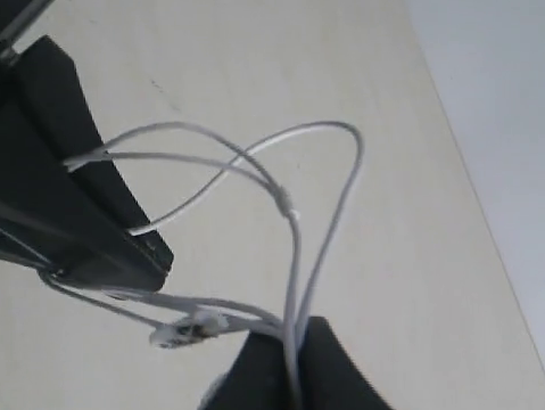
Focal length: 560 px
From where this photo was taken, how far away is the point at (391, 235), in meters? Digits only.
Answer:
0.571
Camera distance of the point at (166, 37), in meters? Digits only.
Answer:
0.538
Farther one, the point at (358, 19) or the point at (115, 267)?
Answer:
point at (358, 19)
